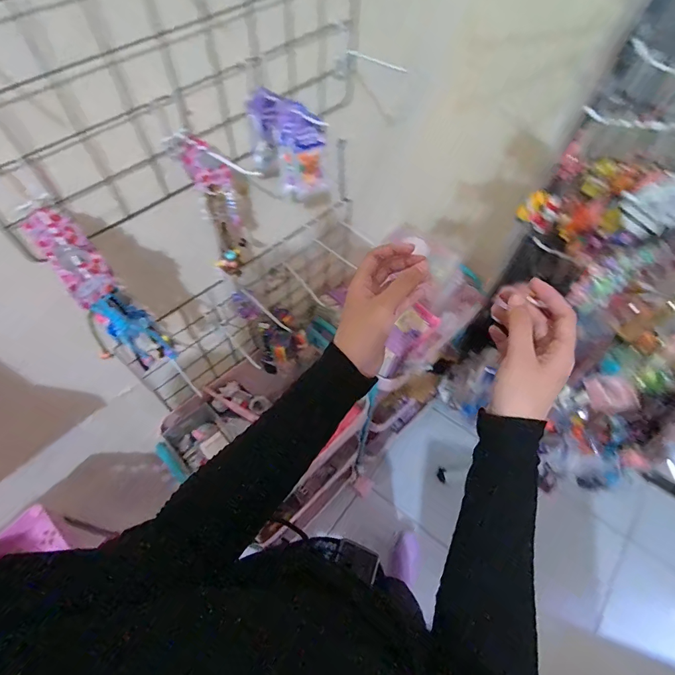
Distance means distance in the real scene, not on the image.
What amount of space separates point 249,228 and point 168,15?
30.7cm

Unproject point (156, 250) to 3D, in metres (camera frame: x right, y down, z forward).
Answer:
(-0.262, -0.126, 0.579)

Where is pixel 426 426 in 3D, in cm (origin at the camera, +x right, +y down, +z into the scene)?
(30.6, 30.6, 137.5)

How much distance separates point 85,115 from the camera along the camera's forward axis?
410mm

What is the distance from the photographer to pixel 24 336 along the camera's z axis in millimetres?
529

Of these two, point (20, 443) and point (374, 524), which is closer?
point (20, 443)

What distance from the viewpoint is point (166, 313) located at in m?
0.658

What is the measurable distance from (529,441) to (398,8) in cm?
91.5

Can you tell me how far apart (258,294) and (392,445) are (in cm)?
84.0

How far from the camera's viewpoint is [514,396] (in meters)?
0.330

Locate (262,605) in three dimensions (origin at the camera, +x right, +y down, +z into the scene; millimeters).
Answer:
(-70, 248, 371)

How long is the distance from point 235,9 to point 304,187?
7.81 inches

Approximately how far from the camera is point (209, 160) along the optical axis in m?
0.468

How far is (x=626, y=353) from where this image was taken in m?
0.441

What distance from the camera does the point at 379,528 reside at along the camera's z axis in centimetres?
131.0

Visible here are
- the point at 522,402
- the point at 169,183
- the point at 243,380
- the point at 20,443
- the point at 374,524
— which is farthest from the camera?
the point at 374,524

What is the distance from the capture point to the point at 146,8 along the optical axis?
1.275 feet

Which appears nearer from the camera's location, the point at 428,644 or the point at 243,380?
the point at 428,644

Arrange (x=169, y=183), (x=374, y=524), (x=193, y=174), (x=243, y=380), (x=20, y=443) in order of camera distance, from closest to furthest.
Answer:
1. (x=193, y=174)
2. (x=169, y=183)
3. (x=20, y=443)
4. (x=243, y=380)
5. (x=374, y=524)

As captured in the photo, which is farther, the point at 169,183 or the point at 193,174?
the point at 169,183

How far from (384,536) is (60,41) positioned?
1358mm

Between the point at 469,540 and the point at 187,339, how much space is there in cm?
57.9

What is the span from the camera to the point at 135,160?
47.7 centimetres
